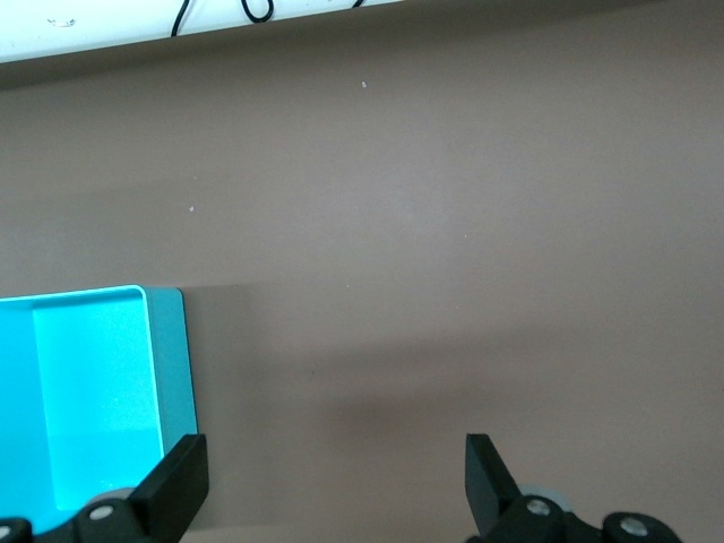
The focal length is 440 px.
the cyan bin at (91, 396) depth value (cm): 61
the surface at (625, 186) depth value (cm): 55
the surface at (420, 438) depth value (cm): 59
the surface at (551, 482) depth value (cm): 57
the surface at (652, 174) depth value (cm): 55
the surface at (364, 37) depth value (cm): 57
